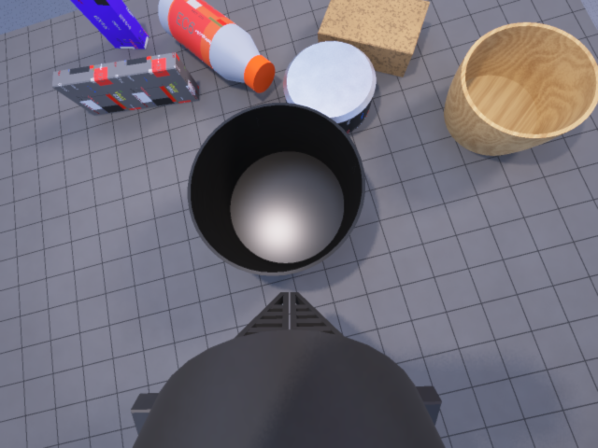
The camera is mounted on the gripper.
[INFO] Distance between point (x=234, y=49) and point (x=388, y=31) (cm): 14.4cm
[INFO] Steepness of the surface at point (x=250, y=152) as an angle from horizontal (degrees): 81 degrees
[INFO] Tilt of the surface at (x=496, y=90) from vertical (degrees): 90 degrees
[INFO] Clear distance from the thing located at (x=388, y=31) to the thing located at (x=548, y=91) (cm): 4.1cm
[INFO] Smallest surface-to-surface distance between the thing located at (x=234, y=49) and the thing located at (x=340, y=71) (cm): 1.5cm
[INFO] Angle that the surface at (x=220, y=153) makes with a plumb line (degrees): 6 degrees
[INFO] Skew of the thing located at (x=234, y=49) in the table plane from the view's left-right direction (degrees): 42 degrees
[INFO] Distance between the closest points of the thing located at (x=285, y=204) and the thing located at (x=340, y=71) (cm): 1.3cm
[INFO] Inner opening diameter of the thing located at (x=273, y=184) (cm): 12.6cm
